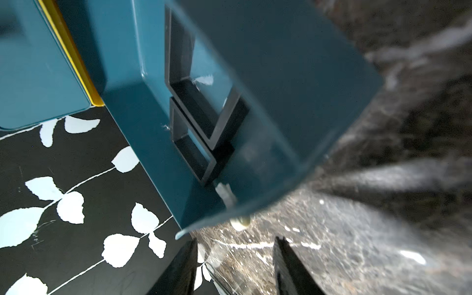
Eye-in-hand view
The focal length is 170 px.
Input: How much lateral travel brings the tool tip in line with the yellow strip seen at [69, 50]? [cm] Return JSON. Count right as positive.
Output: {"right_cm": -14.1}
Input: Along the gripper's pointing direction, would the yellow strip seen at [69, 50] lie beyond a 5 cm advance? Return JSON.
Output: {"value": true}
